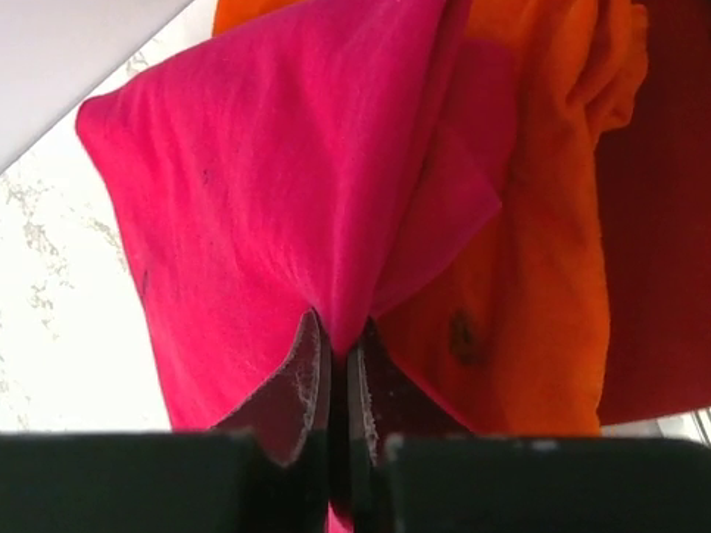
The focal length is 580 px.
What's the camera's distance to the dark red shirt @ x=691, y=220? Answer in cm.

20.3

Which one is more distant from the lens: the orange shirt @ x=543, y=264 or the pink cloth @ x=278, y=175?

orange shirt

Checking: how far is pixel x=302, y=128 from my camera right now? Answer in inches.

5.9

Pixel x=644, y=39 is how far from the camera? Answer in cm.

18.5

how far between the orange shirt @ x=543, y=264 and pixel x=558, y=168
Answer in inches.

1.2

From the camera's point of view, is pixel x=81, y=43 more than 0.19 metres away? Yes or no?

yes

